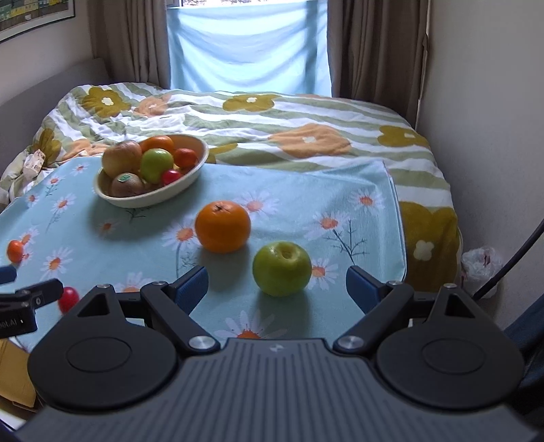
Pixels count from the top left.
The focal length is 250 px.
Query: Can I get the width of the green apple seen at (281, 269)?
[A] 9 cm [B] 5 cm
Result: [B]
Query: Could you estimate how far the white bag seen at (481, 264) is from the camera?
[A] 26 cm [B] 53 cm [C] 111 cm
Result: [B]
Query: Compute the norm of the vector from the cream bowl seen at (190, 177) to the green apple seen at (281, 269).
[A] 191 cm [B] 20 cm [C] 43 cm [D] 90 cm
Result: [B]
Query: How far away does the red tomato seen at (69, 299) sit from the point where this was shot?
[A] 55 cm [B] 32 cm [C] 19 cm [D] 93 cm
Result: [C]
